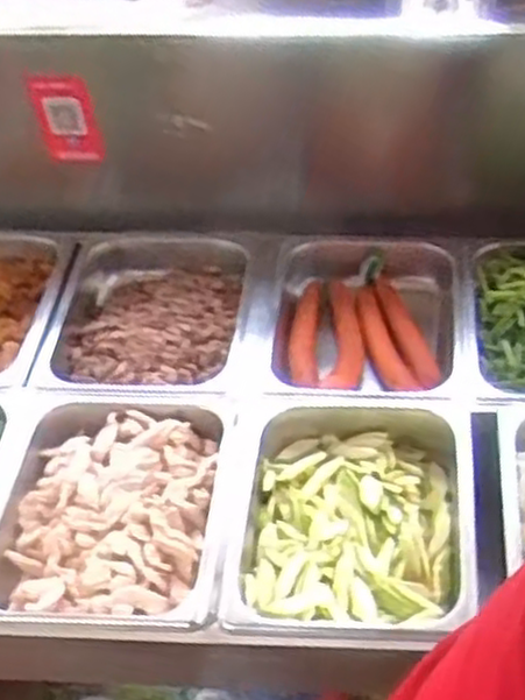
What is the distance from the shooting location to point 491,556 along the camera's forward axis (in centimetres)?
91.0

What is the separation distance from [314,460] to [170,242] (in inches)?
18.49

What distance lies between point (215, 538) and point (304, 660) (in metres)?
0.172

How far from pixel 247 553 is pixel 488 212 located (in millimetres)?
769

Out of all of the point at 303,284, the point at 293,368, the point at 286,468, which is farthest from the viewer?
the point at 303,284

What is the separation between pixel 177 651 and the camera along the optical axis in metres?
0.881

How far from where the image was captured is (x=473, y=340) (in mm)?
1118

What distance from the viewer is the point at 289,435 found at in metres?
1.080

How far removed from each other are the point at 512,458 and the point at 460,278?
1.109ft

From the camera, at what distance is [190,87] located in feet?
4.083

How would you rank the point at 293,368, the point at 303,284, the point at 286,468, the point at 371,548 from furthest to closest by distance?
the point at 303,284
the point at 293,368
the point at 286,468
the point at 371,548

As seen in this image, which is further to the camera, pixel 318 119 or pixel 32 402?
pixel 318 119

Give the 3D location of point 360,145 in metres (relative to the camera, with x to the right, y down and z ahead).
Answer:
(0.146, -0.289, 1.313)

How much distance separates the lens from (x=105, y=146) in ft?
4.418

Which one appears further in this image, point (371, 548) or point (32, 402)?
point (32, 402)

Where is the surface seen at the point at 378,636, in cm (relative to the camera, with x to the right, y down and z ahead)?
(11.6, 28.7, 82.2)

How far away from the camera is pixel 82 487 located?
1.029m

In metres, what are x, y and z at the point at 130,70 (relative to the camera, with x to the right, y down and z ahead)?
(-0.169, -0.358, 1.250)

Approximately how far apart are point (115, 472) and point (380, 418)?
0.330 meters

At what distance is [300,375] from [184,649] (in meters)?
0.416

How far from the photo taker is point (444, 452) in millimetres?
1067

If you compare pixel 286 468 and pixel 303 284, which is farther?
pixel 303 284

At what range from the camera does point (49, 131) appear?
1337 millimetres
